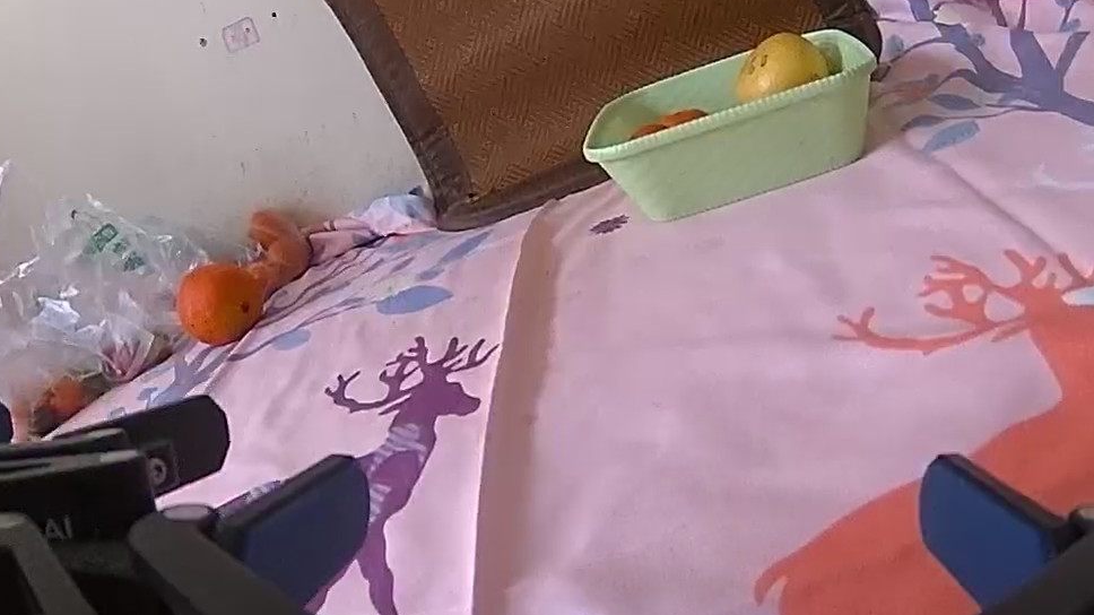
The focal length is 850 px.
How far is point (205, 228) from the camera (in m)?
0.74
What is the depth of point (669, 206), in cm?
47.4
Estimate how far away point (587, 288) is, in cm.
43.3
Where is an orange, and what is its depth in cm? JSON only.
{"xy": [217, 299], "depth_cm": 56.9}
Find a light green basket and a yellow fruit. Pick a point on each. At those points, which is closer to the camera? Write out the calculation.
Light green basket: pixel (807, 130), depth ~ 44.5 cm
Yellow fruit: pixel (795, 59), depth ~ 52.5 cm
Comparison: 44.5 < 52.5
Answer: light green basket
